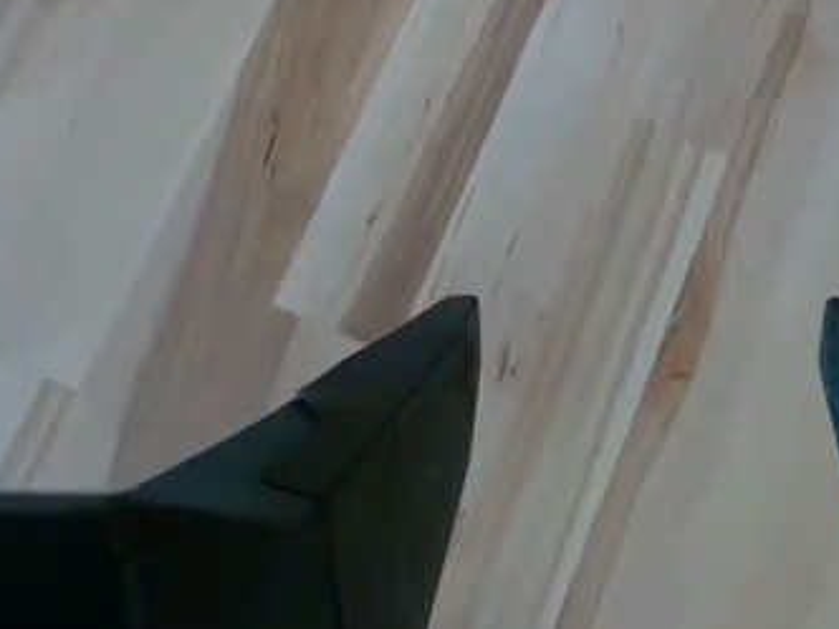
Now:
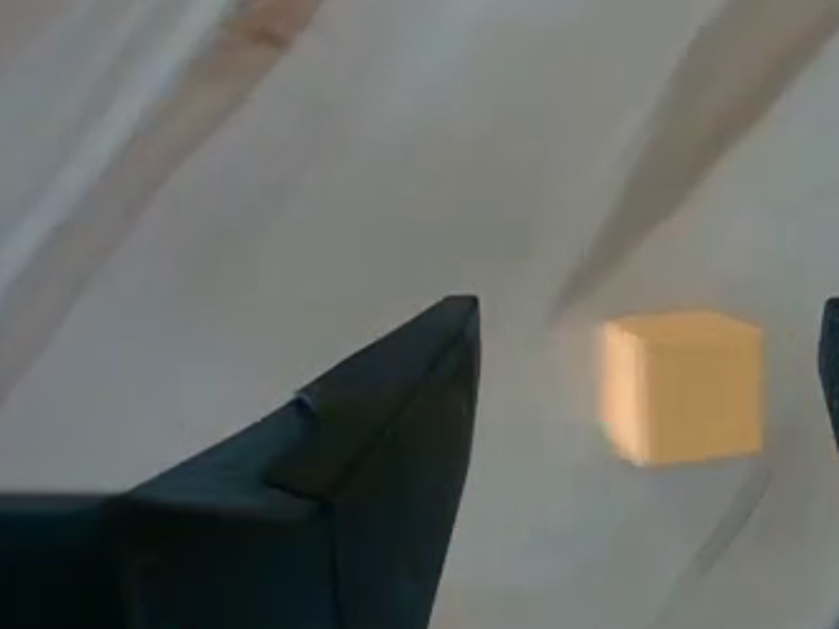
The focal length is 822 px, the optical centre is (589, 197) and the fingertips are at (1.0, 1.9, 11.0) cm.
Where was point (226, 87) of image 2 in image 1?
[664, 412]
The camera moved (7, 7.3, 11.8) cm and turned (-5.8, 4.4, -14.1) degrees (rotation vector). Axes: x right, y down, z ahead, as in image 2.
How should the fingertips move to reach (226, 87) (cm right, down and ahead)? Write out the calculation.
Match in image 1: (664, 412)
Lens distortion: small
With the camera's turn undone = (664, 412) rotated by (5.8, -4.4, 14.1) degrees = (557, 329)
Disparity in x = 557 - 226 = 331 px
Pixels from centre = 557 - 589 = -32 px
Depth = (focal length * move right - pixels from centre * move ahead) / disparity = (822 * 7 - (-32) * 11.8) / 331 = (5754 - (-377.6)) / 331 = 6131.6 / 331 = 18.5 cm
Right of the camera = (x - centre x) * depth / focal length = (226 - 589) * 18.5 / 822 = -8.2 cm
Down from the camera = (y - centre y) * depth / focal length = (87 - 197) * 18.5 / 822 = -2.5 cm
From the fingertips = (right, down, depth) - fingertips = (-8.2, -2.5, 18.5) - (1.0, 1.9, 11.0) = (-9.2, -4.4, 7.5) cm
Between the fingers? no
